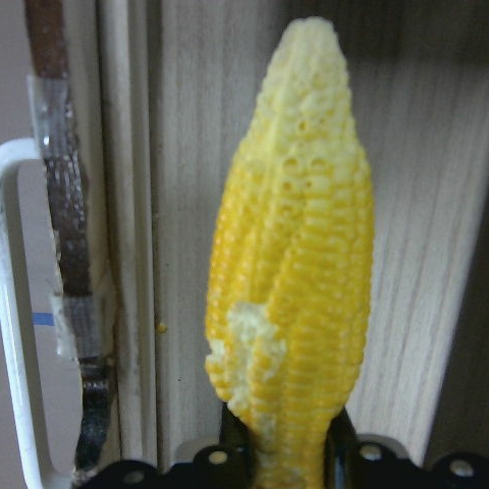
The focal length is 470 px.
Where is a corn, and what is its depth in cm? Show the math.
Position in the image: (288, 294)
Edges: (213, 249), (371, 257)
Size in the image = sqrt((371 - 213)^2 + (257 - 249)^2) = 158 px
True size: about 4.2 cm
Depth = focal length * true size / size in the image = 470 * 4.2 / 158 = 12.5 cm
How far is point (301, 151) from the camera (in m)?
0.11
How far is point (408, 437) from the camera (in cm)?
22.7
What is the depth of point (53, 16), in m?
0.11
